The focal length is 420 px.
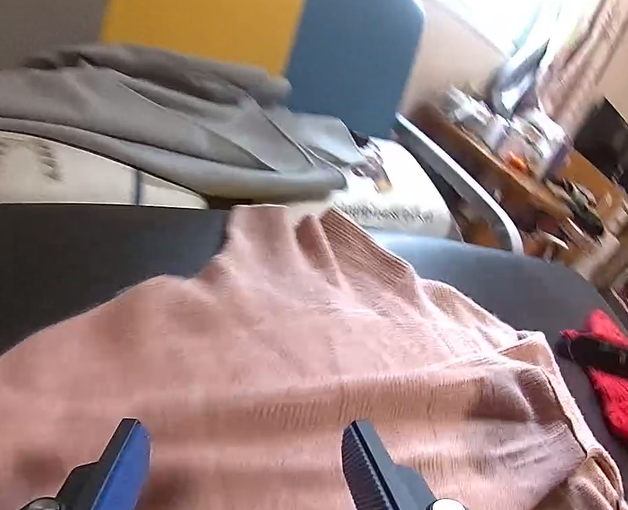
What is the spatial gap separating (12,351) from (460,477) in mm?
267

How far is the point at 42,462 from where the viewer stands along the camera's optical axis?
0.423 feet

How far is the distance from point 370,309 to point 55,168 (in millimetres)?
428

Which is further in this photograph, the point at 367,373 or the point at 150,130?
the point at 150,130

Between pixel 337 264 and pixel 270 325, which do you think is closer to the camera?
pixel 270 325

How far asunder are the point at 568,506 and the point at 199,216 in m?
0.402

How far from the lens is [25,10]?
0.529 metres

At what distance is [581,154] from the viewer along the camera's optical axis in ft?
7.470

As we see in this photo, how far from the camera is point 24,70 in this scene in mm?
520

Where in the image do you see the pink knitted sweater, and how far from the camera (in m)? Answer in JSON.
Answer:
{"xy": [288, 371], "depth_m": 0.242}

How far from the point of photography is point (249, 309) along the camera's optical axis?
26.4 centimetres

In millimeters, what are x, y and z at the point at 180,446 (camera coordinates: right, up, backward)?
(-56, -82, -161)

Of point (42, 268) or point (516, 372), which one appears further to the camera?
point (516, 372)

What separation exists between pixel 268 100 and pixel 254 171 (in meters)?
0.273

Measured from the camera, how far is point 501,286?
54.6 cm

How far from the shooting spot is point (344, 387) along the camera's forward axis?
0.225m

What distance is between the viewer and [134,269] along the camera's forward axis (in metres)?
0.271

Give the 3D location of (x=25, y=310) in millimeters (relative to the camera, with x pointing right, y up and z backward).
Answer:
(-168, -29, -204)
